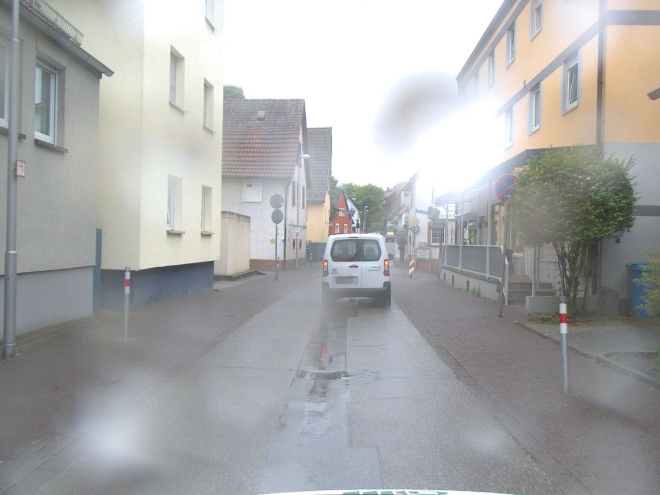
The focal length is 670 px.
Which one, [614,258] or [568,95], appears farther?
[568,95]

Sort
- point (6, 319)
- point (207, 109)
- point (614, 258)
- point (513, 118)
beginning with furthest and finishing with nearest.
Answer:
point (513, 118) > point (207, 109) > point (614, 258) > point (6, 319)

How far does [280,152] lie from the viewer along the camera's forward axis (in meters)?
38.9

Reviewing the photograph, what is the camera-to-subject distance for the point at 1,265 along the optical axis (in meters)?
9.05

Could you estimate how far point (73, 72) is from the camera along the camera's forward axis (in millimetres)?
11355

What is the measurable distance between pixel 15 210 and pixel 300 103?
3393 cm

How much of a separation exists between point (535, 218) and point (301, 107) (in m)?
29.8

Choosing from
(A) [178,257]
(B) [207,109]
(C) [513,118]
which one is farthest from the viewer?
(C) [513,118]

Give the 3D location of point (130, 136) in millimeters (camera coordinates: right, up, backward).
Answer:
(-3984, 2116, -13516)

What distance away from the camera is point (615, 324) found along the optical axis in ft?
40.5

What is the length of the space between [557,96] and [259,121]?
2578 centimetres

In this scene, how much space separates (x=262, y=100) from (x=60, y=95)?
1234 inches

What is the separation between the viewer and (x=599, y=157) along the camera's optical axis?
1259 cm

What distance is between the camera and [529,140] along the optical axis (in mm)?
20047

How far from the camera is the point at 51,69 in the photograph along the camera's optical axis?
10.8 m

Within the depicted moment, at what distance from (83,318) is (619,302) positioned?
10.1 m

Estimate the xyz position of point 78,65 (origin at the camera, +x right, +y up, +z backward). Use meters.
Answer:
(-4.27, 2.95, -11.52)

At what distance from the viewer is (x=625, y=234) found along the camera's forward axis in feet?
45.1

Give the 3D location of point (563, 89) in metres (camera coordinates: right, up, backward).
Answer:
(6.00, 3.88, -16.86)

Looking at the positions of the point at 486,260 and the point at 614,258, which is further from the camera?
the point at 486,260

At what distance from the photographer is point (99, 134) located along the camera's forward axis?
1330cm

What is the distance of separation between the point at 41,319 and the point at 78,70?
410 centimetres
